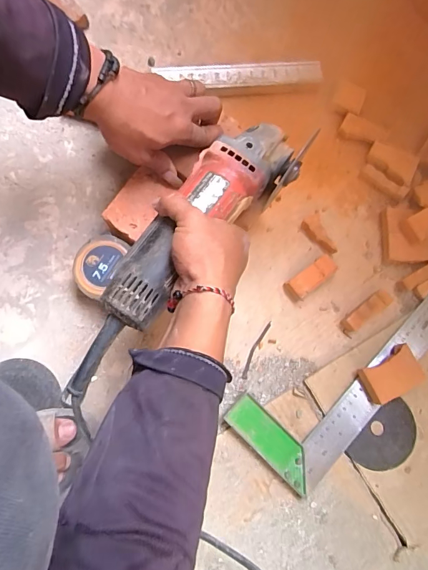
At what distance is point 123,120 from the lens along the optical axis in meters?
0.355

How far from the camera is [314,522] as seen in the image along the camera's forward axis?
0.414 m

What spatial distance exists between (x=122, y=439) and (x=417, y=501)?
1.154 ft

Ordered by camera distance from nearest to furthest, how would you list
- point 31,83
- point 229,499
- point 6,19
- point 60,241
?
point 6,19
point 31,83
point 229,499
point 60,241

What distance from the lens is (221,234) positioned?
31.8 cm

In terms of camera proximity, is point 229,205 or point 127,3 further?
point 127,3

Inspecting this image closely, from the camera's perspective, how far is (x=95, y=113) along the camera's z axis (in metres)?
0.344

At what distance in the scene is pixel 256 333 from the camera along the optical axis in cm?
45.7

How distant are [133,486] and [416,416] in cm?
35.3

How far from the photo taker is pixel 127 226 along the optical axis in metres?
0.432

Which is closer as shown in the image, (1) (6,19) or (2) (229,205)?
(1) (6,19)

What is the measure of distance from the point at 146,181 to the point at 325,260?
0.228m

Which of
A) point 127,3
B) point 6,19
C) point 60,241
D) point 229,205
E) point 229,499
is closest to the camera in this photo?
point 6,19

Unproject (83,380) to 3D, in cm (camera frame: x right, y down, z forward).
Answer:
(-10.8, 7.9, 32.3)

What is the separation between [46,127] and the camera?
1.656ft

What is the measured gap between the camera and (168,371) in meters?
0.262

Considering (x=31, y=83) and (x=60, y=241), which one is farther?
(x=60, y=241)

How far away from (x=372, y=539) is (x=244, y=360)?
22.4 centimetres

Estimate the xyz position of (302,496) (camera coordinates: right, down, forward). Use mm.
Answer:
(94, 224, 413)

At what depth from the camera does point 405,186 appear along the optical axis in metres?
0.478

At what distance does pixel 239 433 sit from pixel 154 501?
0.704ft

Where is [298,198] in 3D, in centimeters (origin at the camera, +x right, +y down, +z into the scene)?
(10.8, -11.2, 50.0)

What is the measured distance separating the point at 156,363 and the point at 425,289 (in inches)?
14.07
